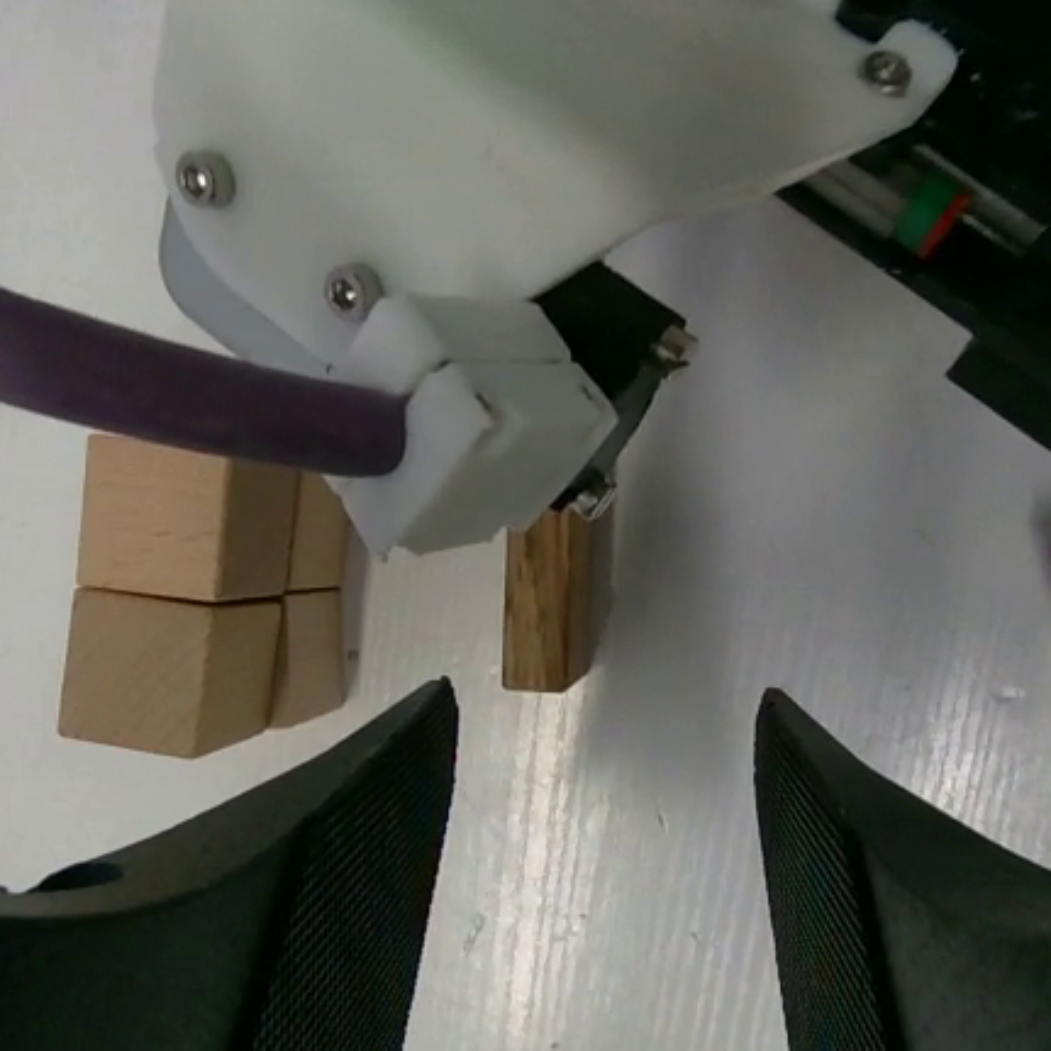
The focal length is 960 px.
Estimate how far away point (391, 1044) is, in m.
0.12
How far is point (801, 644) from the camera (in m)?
0.23
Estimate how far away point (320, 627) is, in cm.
22.8
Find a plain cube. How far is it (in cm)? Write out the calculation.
Position in the image: (167, 676)
Opposite edges: (162, 755), (176, 599)
Apparent size = √((176 - 162)² + (755 - 599)²) = 157 px
Real size ≈ 3.1 cm
Depth = focal length · real size / apparent size = 960 · 3.1 / 157 = 19.0 cm
